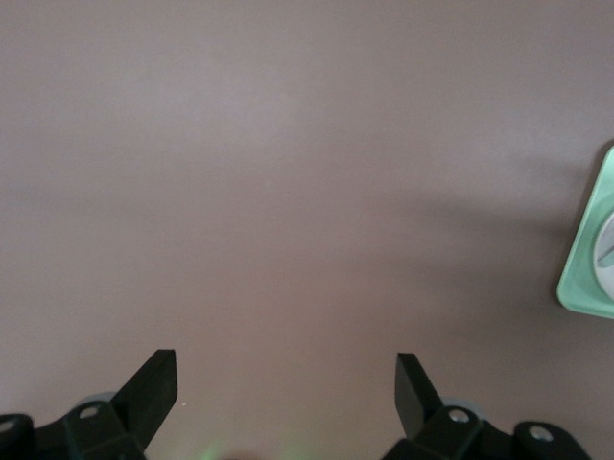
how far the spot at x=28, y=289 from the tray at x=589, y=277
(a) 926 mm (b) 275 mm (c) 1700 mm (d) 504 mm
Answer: a
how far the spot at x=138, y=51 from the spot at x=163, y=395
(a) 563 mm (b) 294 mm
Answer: a
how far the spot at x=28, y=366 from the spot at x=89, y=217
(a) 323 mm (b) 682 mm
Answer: a
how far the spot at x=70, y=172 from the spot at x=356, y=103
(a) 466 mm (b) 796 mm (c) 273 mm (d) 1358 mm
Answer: a
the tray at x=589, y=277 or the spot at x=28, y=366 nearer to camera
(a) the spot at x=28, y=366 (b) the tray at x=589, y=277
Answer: b
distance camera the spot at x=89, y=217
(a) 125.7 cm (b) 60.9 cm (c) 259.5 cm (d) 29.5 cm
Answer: b
